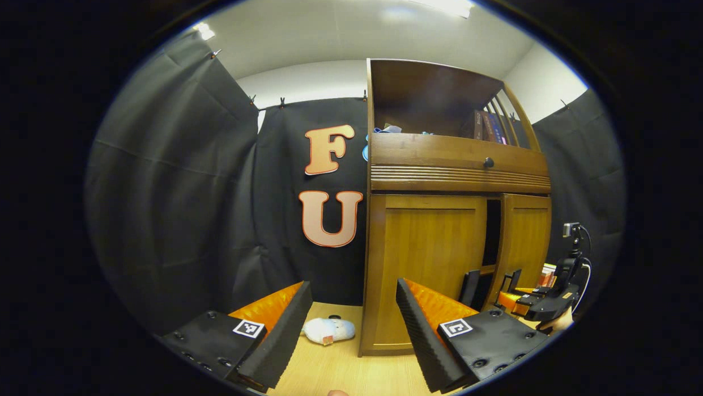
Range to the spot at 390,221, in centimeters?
That's 36.7 centimeters.
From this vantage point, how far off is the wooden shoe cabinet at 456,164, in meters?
0.353 meters, roughly.
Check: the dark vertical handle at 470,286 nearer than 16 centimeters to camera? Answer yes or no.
No
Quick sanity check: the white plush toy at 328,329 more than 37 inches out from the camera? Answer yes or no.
No
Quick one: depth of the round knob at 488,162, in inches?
About 12.6 inches from the camera.
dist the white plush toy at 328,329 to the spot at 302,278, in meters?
It's about 0.501 meters.
